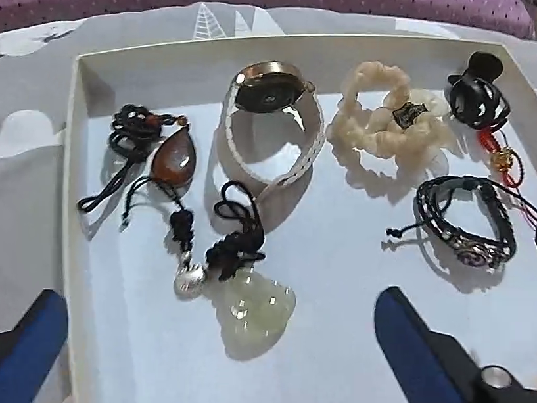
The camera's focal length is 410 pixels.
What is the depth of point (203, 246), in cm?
20.5
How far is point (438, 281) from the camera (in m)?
0.198
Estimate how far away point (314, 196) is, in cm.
22.1
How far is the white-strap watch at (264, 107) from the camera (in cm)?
22.0
